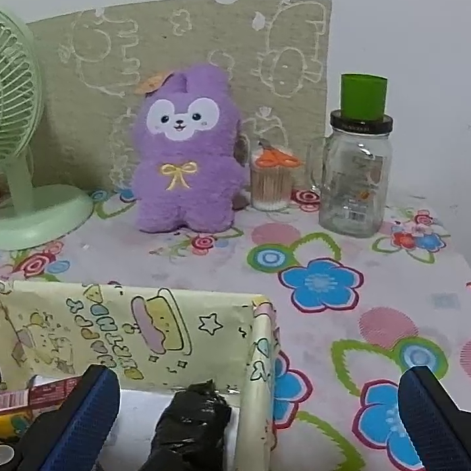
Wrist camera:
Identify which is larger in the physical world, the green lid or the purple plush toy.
purple plush toy

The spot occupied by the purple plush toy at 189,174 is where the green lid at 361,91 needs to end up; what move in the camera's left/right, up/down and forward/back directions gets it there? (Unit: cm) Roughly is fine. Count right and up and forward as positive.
[-19, -8, 6]

